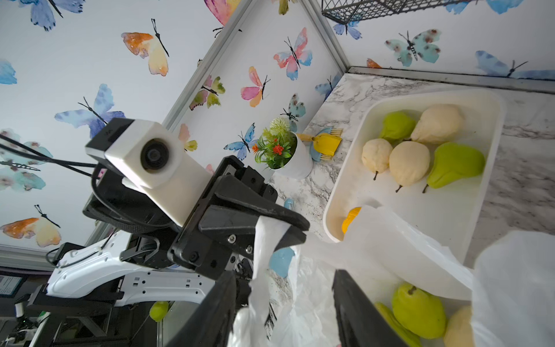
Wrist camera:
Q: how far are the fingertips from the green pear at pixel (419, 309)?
approx. 30.3 centimeters
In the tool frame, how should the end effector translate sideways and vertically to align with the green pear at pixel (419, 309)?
right: 20.0 centimeters, then down: 20.1 centimeters
